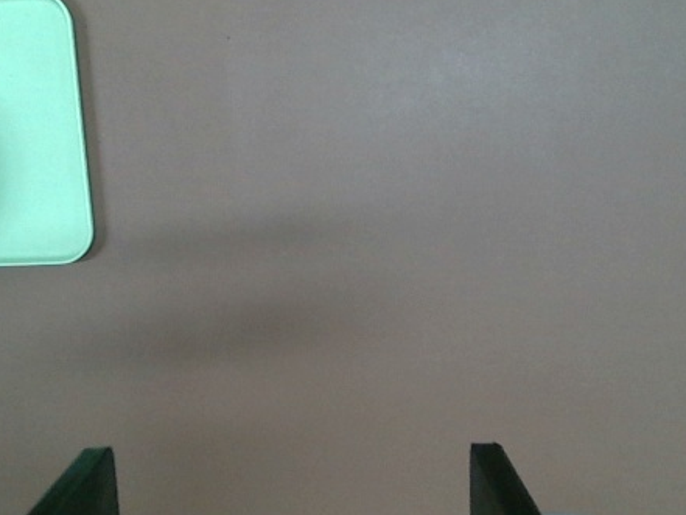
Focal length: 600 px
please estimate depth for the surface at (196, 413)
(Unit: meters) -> 0.637
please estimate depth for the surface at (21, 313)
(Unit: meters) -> 0.621
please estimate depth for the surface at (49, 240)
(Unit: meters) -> 0.602
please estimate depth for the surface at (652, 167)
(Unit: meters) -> 0.576
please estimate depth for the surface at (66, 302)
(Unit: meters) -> 0.617
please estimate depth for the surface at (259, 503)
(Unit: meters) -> 0.655
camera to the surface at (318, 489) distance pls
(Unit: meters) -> 0.649
